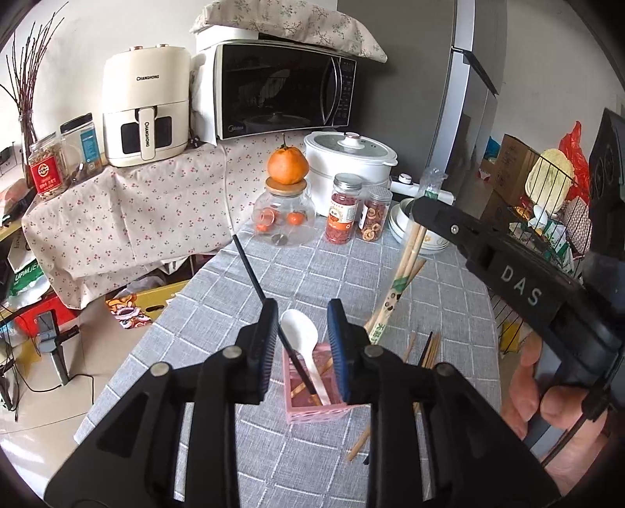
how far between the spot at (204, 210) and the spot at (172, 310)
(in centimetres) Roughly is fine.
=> around 34 centimetres
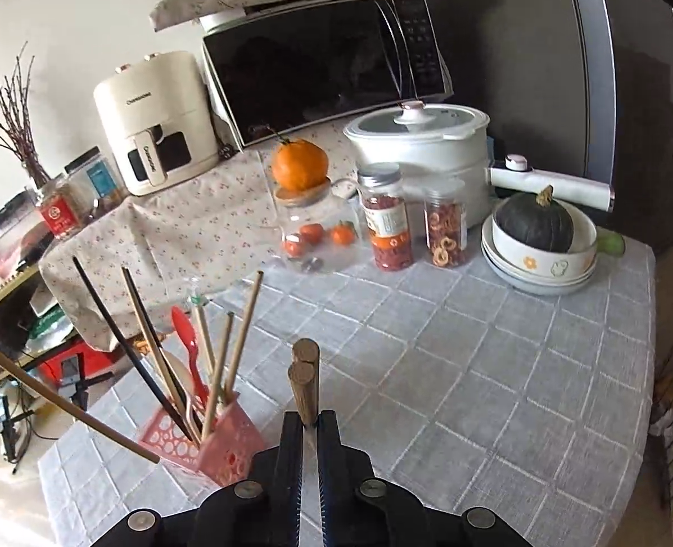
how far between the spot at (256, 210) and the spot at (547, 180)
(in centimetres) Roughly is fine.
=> around 56 centimetres
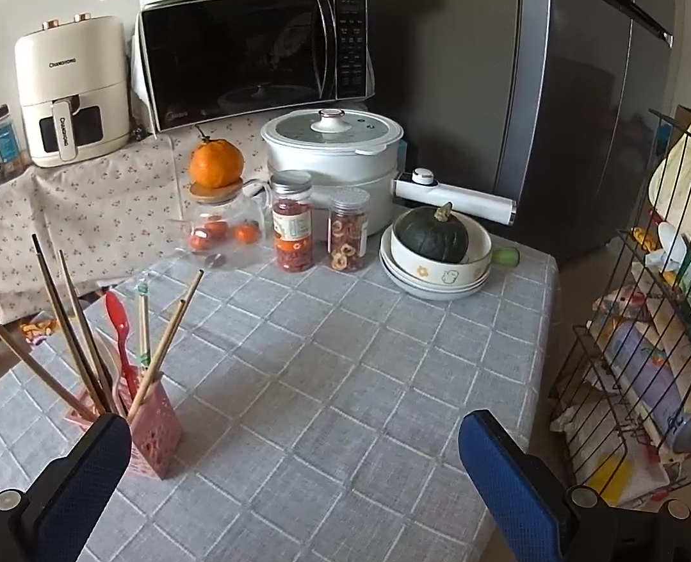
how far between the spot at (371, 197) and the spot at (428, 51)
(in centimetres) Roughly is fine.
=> around 47 centimetres
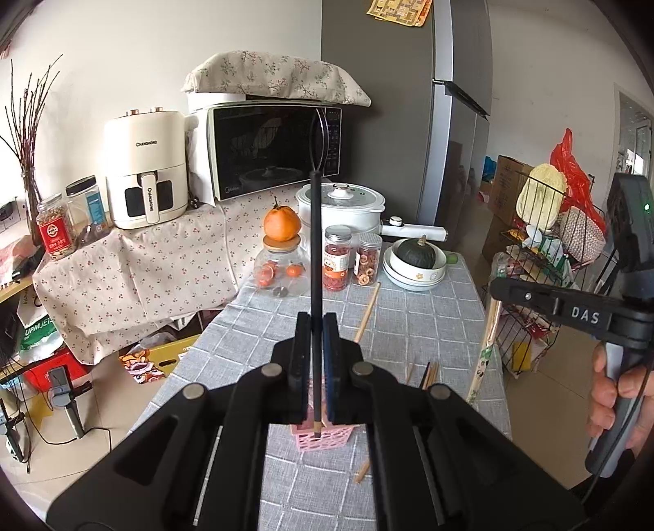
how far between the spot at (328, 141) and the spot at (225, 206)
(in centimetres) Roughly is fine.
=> around 39 centimetres
